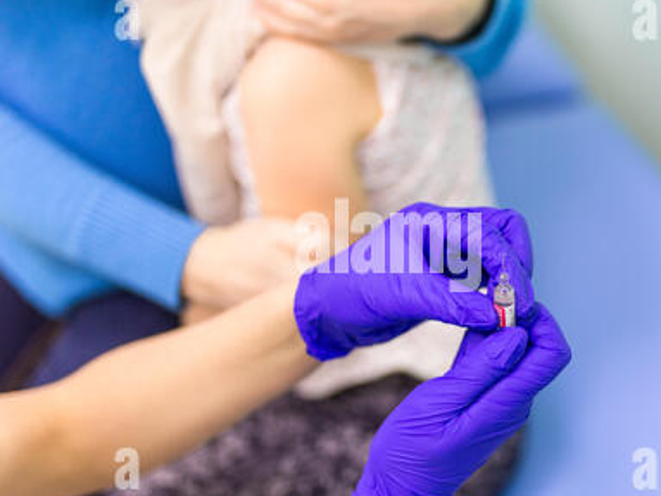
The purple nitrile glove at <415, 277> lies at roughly 63cm from the camera.
